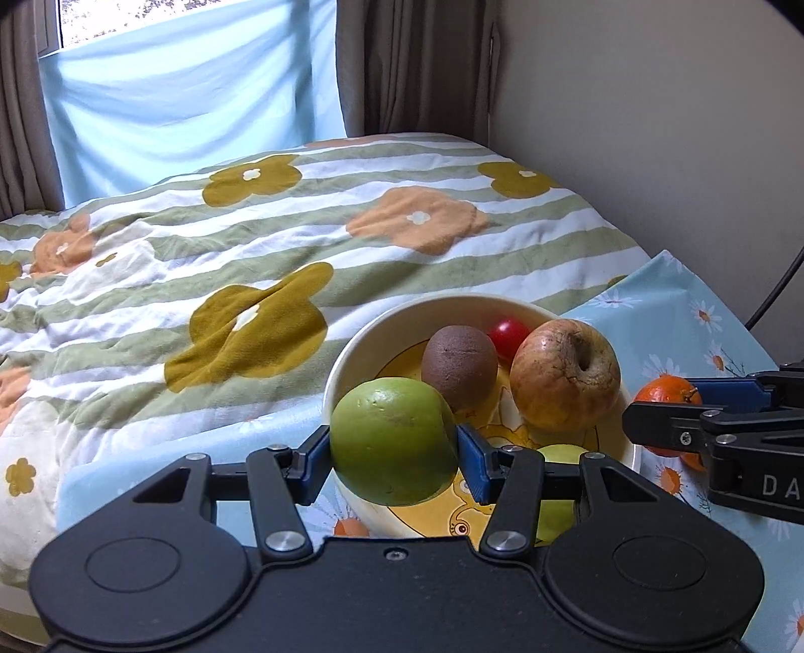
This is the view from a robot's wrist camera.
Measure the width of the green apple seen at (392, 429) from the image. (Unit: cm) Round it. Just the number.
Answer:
4
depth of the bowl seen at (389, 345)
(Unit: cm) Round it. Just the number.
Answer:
26
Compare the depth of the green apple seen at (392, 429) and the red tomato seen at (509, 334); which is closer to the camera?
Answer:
green apple
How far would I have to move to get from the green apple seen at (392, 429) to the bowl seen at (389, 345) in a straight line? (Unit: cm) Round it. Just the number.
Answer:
14
